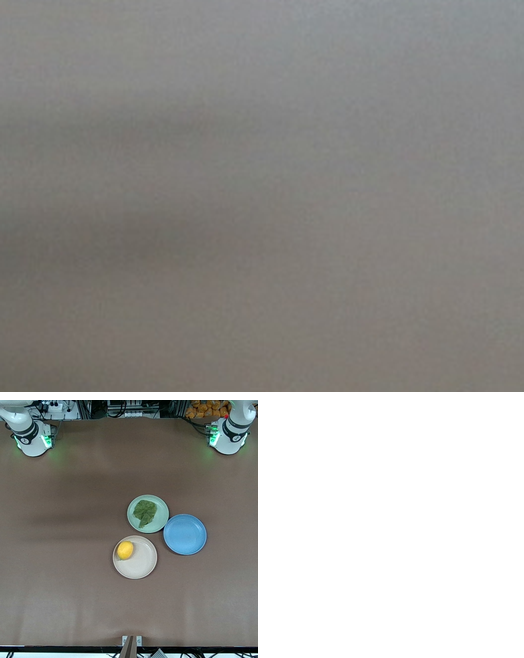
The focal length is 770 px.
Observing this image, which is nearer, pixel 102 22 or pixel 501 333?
pixel 102 22

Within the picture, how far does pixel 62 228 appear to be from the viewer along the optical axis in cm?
63.6

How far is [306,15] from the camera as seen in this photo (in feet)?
1.949

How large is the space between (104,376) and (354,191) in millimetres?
264

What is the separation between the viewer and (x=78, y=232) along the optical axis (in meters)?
0.637

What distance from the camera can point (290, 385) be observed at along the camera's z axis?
664 millimetres

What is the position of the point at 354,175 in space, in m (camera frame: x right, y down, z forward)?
(0.074, -0.018, 0.623)

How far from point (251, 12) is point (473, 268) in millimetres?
276

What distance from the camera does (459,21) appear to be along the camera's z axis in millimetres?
593

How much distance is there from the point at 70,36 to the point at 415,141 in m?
0.288

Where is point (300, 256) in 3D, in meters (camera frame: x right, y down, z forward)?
(0.032, 0.049, 0.639)

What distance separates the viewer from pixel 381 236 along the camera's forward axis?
634mm

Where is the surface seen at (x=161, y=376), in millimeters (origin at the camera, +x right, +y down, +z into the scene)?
(-85, 152, 664)

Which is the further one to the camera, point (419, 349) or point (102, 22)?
point (419, 349)

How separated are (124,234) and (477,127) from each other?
0.299 m

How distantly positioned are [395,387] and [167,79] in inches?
12.61

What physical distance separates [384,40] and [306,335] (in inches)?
9.92

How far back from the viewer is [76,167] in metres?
0.624

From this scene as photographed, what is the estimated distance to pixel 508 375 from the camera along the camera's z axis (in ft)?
2.164

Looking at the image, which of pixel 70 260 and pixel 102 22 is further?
pixel 70 260

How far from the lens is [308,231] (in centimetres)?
63.3
